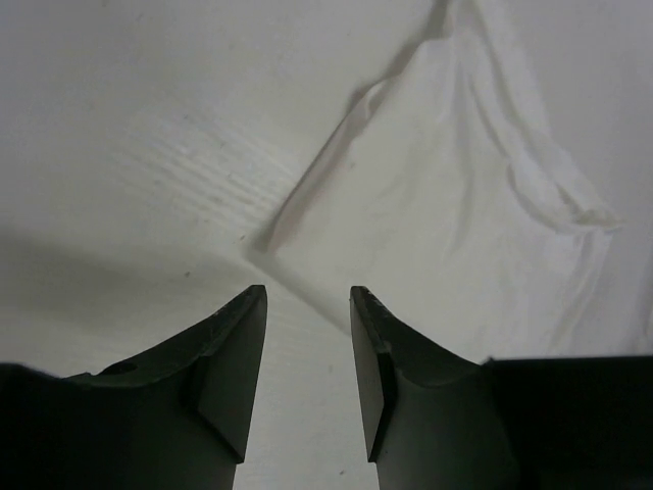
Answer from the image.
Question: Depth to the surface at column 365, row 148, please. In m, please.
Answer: It's about 0.211 meters away.

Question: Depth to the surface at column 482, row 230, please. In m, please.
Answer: It's about 0.283 meters away.

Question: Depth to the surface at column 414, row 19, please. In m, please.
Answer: It's about 0.216 meters away.

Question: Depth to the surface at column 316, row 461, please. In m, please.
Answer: It's about 0.231 meters away.

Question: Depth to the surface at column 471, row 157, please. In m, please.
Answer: It's about 0.264 meters away.

